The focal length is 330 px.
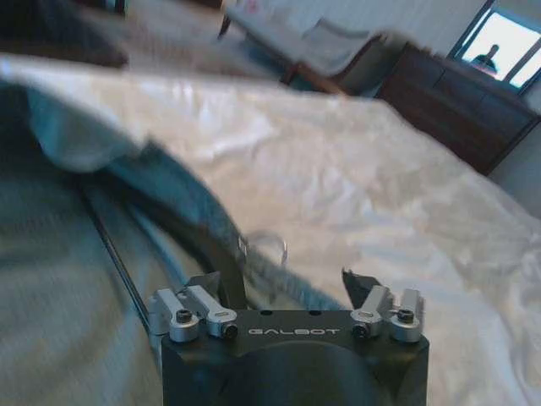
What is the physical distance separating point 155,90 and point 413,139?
97.9 cm

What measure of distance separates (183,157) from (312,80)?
4.462ft

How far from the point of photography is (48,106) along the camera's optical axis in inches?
12.60

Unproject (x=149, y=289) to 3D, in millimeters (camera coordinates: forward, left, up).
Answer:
(362, 129, -93)

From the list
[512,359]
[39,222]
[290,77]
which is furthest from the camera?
[290,77]

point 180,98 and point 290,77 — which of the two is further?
point 290,77

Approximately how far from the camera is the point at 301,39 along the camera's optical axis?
11.570 feet

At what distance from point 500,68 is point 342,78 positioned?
1271 mm

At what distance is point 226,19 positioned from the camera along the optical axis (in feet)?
11.634

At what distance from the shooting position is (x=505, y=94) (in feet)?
7.735

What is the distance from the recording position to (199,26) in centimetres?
373.5

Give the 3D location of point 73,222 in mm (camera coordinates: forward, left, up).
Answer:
(376, 220, -20)

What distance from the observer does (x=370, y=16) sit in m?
3.279

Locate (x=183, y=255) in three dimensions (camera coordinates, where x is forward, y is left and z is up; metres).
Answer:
(0.401, 0.101, -0.061)

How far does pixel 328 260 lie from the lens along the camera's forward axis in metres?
0.540

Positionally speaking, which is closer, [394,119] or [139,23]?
[394,119]

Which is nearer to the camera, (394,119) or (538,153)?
(394,119)

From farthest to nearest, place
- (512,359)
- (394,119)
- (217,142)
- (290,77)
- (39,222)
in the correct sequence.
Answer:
(290,77), (394,119), (217,142), (512,359), (39,222)

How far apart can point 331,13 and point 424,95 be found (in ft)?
5.100

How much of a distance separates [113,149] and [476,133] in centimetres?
281.6

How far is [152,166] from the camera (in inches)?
16.71

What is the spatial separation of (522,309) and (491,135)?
226.5 cm

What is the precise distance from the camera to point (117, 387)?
11.02 inches
